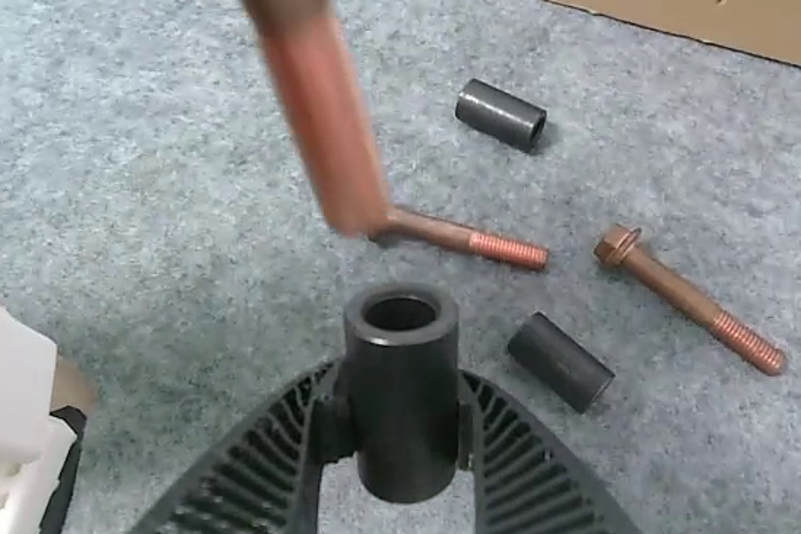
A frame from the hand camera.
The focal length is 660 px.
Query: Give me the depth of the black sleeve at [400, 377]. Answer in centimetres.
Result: 10.9 cm
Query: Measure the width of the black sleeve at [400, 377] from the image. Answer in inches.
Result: 0.9 in
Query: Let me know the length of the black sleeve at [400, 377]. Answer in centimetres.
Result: 4.1 cm
